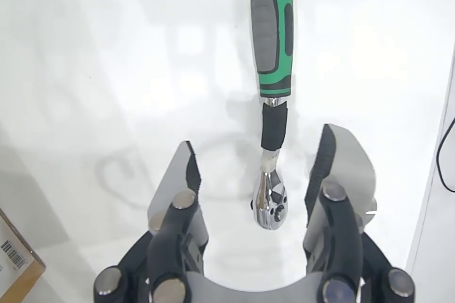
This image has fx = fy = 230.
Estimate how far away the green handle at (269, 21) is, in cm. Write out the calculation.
Actual size: about 2.6 cm
Opposite edges: (252, 22), (293, 21)
Size in pixels = sqrt((293 - 252)^2 + (22 - 21)^2) = 41 px
Depth = focal length * actual size / size in pixels = 230 * 2.6 / 41 = 14.6 cm
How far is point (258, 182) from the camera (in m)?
0.197
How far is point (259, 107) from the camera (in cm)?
18.5
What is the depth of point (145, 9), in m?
0.153
